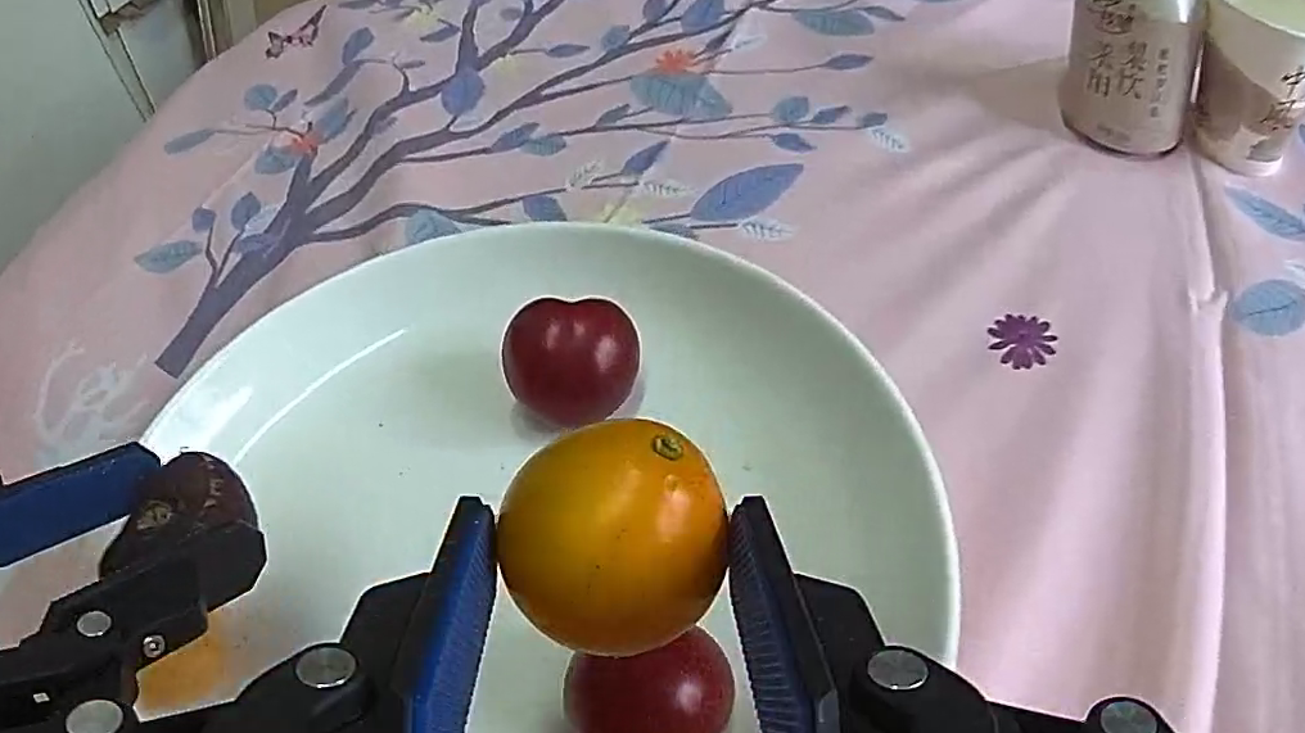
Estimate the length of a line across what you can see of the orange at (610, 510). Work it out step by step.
Physical span ~ 3.6 cm
Opposite edges: (610, 421), (610, 654)
Span in pixels = 654 - 421 = 233 px
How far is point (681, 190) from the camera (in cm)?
34.4
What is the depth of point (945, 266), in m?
0.28
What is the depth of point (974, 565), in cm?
19.7
